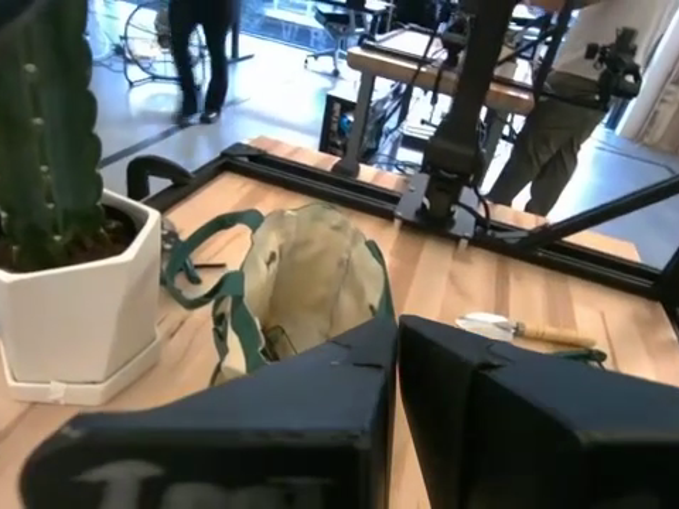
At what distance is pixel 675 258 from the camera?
0.644 m

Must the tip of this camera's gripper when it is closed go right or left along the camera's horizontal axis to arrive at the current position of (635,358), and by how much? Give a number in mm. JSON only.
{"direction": "right", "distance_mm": 356}

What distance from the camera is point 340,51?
14.703 feet

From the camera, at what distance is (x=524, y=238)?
0.696 metres

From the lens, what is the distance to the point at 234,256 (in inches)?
23.44

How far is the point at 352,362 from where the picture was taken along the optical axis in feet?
0.224

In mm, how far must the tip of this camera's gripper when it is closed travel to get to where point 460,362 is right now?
40

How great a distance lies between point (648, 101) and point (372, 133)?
10.856 ft

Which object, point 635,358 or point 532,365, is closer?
point 532,365

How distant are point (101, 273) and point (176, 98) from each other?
142.02 inches

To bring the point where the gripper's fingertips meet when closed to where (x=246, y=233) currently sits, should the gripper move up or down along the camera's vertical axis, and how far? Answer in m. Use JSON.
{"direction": "up", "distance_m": 0.049}

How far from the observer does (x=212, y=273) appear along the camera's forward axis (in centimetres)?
55.7

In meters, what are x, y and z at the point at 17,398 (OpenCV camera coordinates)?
(-0.262, 0.117, 0.378)

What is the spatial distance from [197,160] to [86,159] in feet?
8.359

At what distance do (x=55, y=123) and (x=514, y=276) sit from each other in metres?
0.585

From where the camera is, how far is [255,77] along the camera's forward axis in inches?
169.30

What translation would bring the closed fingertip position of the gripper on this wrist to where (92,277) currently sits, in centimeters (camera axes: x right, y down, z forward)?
(-18.7, -0.4, 21.7)

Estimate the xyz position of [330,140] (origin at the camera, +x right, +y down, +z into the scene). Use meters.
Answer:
(-0.051, -0.662, 2.677)

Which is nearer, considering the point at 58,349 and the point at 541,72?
the point at 58,349

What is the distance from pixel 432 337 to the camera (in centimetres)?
8.4

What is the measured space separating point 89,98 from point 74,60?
0.026 m

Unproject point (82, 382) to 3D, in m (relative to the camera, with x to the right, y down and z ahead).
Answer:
(-0.210, 0.105, 0.378)

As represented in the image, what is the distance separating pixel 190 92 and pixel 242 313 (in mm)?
3362

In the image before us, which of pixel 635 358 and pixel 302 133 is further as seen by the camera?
pixel 302 133

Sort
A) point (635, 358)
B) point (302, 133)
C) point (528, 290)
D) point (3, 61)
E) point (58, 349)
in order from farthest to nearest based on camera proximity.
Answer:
point (302, 133) > point (528, 290) > point (635, 358) > point (58, 349) > point (3, 61)

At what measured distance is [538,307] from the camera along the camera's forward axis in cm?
61.1

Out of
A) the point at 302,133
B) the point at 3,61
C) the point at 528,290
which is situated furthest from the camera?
the point at 302,133
